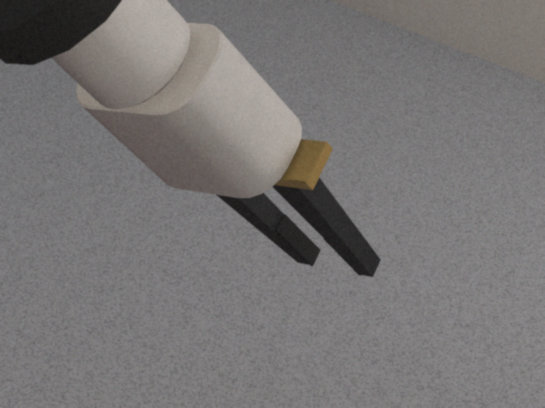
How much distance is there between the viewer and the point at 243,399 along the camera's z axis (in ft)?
7.065

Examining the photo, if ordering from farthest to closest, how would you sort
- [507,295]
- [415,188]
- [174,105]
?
[415,188], [507,295], [174,105]

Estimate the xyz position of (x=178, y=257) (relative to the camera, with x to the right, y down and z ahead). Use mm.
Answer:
(-194, 109, 2514)

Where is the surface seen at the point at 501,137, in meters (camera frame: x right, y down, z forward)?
(0.563, -0.164, 2.996)

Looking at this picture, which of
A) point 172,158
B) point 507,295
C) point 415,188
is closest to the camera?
point 172,158

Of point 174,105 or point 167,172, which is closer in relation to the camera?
point 174,105

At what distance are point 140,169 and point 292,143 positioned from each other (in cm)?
234.8

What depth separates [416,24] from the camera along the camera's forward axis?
137.04 inches

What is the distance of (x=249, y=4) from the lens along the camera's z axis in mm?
3622

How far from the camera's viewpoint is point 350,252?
529 mm

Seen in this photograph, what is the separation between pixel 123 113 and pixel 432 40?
3.077m

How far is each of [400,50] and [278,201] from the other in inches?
34.35

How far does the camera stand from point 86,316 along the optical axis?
2.336m

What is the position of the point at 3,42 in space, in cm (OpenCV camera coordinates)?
(-8.9, -5.4, 40.5)

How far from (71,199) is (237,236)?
0.389 meters

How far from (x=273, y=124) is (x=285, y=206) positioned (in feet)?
7.301

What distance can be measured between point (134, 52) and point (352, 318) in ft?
6.443

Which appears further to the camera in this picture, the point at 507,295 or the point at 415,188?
the point at 415,188

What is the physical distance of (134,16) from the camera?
16.68 inches

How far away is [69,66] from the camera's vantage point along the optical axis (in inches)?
17.03

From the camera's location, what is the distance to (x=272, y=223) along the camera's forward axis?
54.8 cm

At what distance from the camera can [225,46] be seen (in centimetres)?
44.4

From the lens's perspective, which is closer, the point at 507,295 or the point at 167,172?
the point at 167,172
